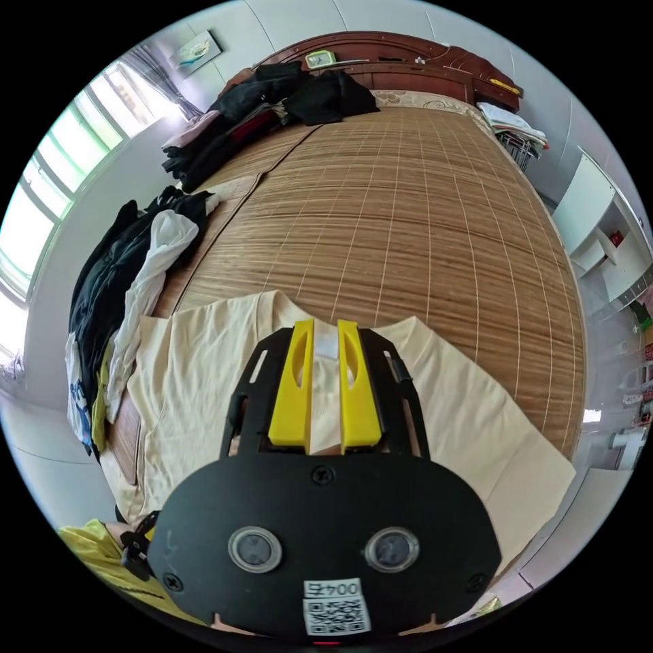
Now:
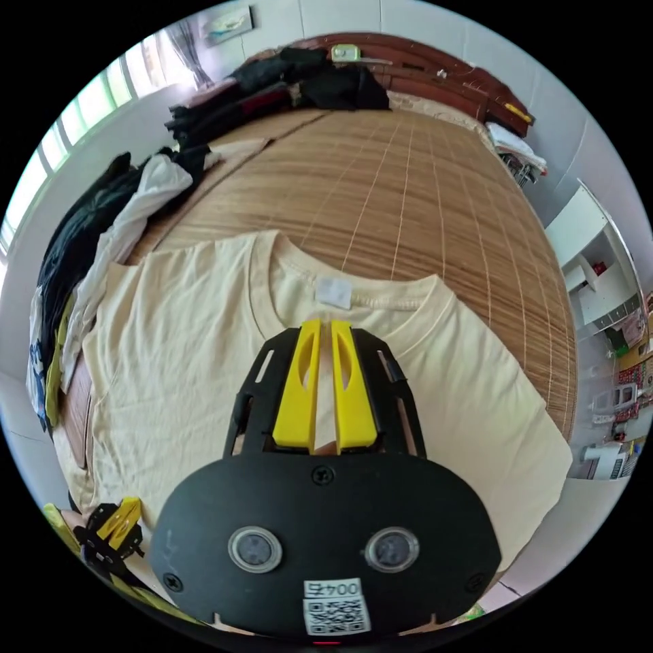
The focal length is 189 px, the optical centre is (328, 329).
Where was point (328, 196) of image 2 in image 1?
[318, 239]
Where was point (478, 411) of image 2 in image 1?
[458, 438]
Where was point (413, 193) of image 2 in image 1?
[401, 217]
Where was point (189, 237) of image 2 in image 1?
[205, 292]
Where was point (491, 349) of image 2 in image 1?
[475, 381]
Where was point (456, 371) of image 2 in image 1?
[435, 405]
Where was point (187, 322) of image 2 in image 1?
[215, 372]
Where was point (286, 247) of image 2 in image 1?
[284, 303]
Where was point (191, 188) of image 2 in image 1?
[198, 238]
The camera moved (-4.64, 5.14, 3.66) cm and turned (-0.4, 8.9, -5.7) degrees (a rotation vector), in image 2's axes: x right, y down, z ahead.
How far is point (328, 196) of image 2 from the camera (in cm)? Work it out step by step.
In image 1: (318, 239)
Lens distortion: too large to triangulate
Depth by eye ≈ 25.1 cm
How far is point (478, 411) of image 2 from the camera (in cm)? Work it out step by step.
In image 1: (458, 438)
Lens distortion: too large to triangulate
Depth by eye ≈ 14.8 cm
